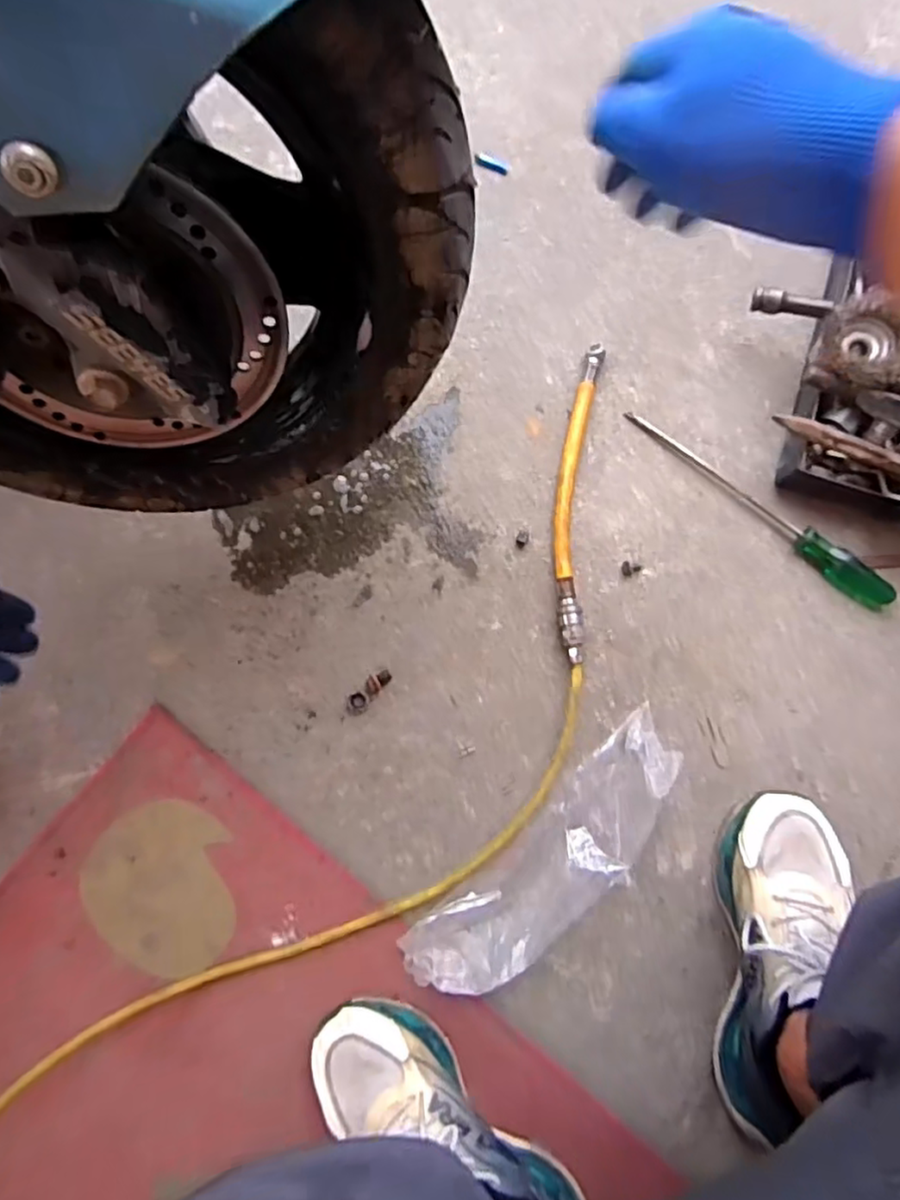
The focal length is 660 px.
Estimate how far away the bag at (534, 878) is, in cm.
56.6
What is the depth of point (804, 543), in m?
0.615
